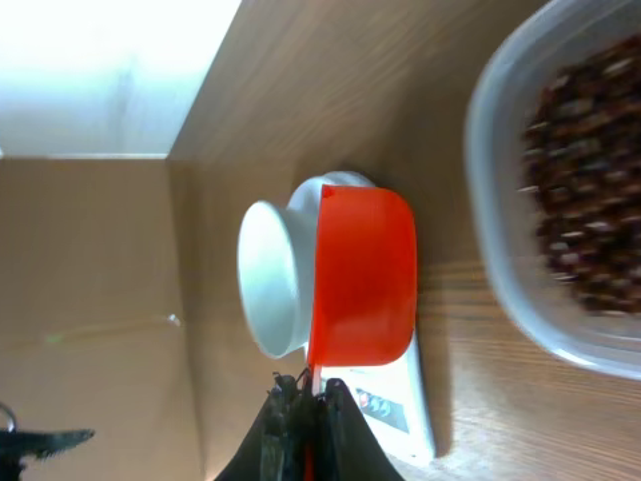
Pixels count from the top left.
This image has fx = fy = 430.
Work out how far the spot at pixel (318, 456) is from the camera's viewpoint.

0.074 meters

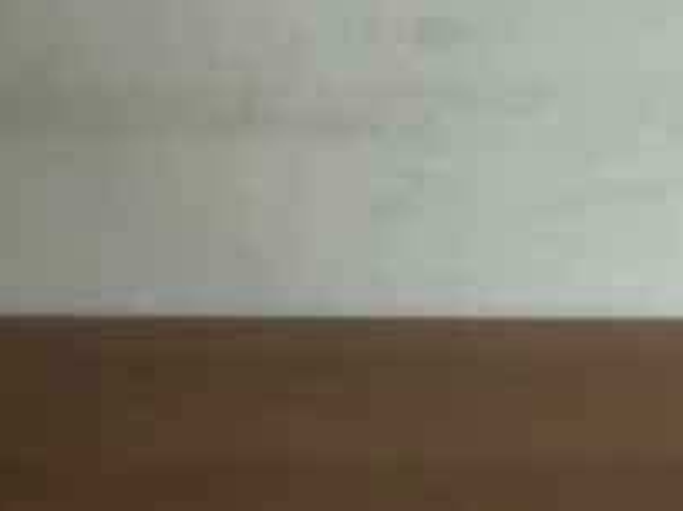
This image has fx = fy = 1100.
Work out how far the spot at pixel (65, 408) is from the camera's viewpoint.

0.600 meters

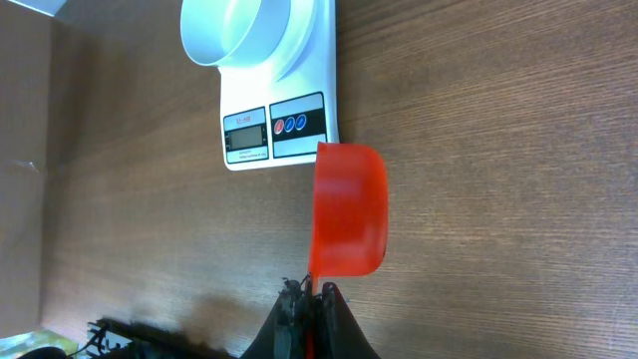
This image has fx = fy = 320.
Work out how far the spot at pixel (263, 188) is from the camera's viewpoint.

0.362 meters

